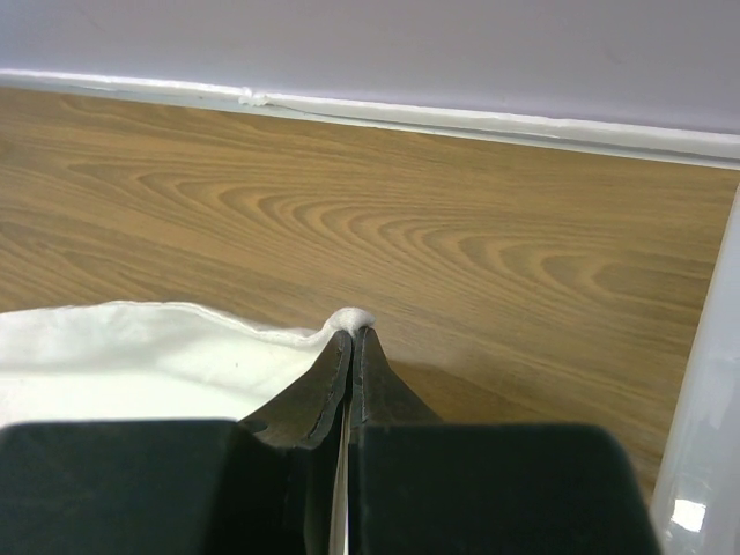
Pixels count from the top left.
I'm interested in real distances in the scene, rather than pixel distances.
For the log: distance between pixel x=157, y=208 and pixel x=86, y=294? Around 8.4 centimeters.
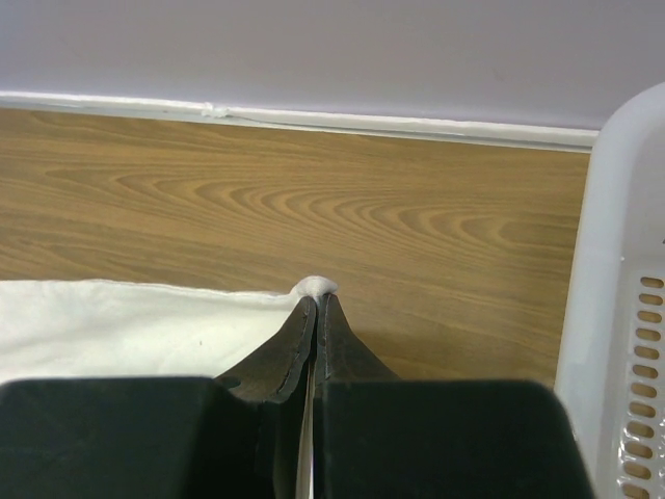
For the log: distance between pixel x=593, y=19 and pixel x=347, y=105? Around 16.7 centimeters.
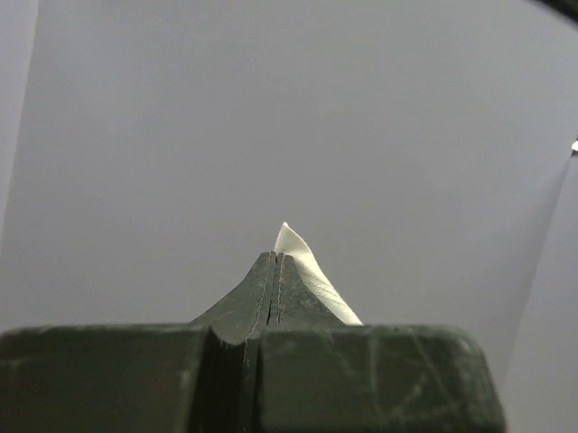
For the log: distance between pixel x=556, y=129 and pixel x=385, y=318? Around 64.3 centimeters.
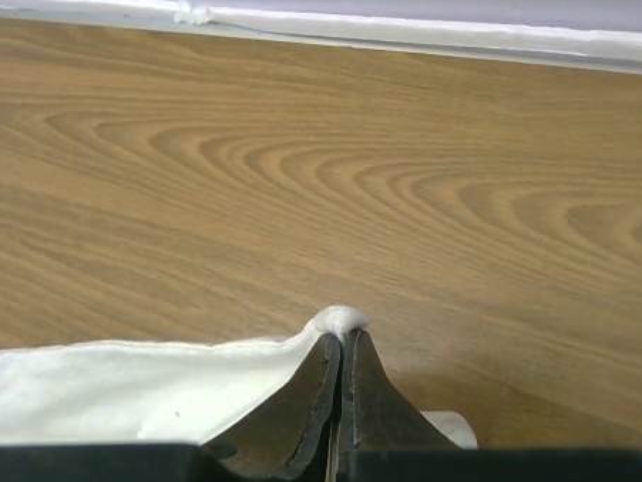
For the log: distance between pixel x=345, y=243 and pixel x=255, y=130? Around 8.0 centimeters.
